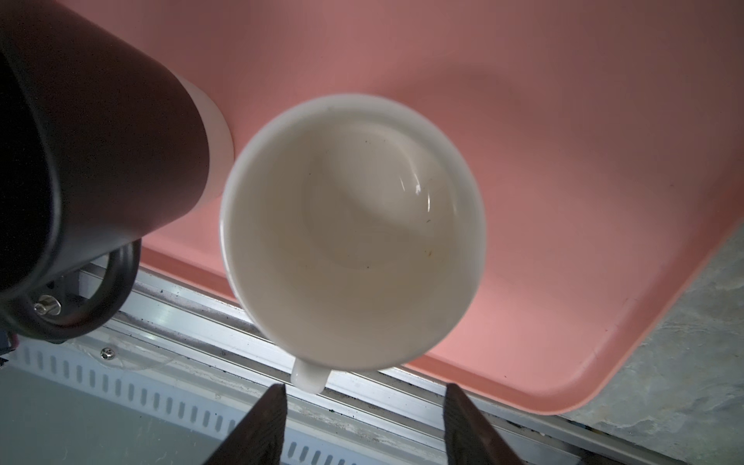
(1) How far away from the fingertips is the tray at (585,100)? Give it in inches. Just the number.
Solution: 7.0
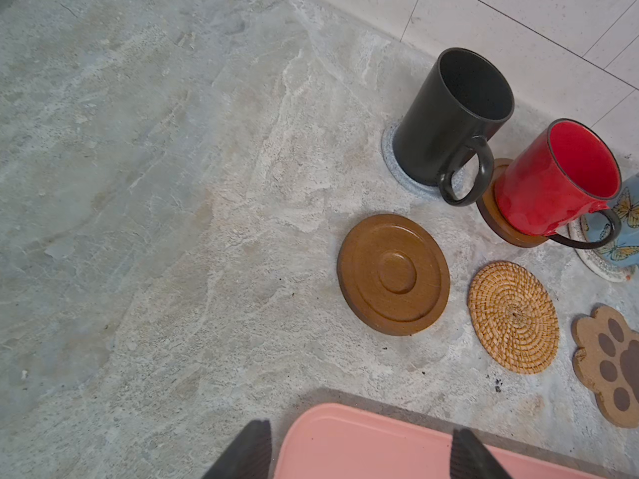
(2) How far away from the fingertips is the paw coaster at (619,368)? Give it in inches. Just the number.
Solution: 15.4
